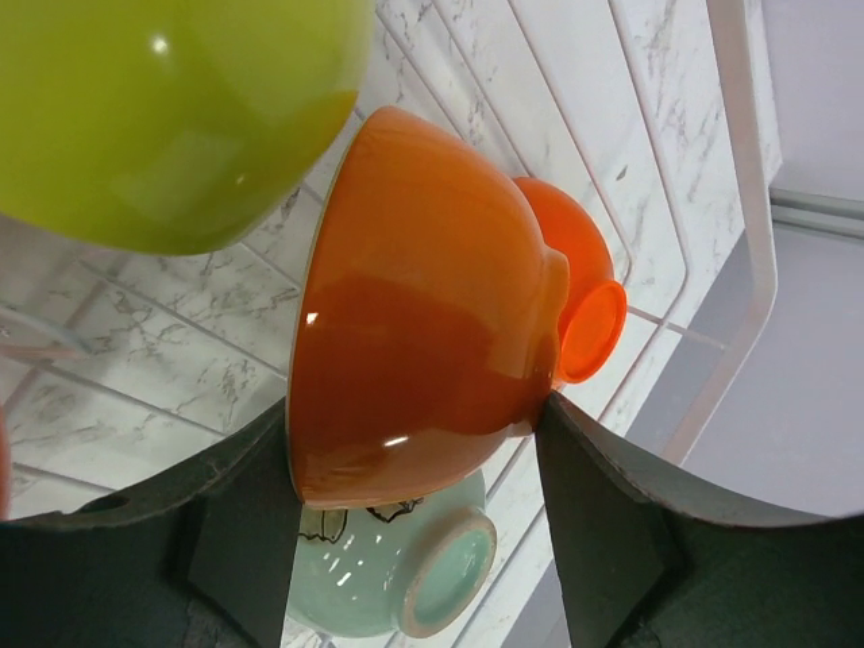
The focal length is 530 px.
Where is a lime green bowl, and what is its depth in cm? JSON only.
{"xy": [164, 122], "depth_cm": 7.2}
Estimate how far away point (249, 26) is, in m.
0.07
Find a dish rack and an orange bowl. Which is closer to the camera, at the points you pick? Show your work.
Dish rack: at (103, 266), depth ≈ 16.7 cm
Orange bowl: at (427, 350), depth ≈ 10.8 cm
Compare the depths: 10.8 < 16.7
Answer: orange bowl
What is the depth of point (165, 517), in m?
0.07
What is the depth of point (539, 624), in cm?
52.8
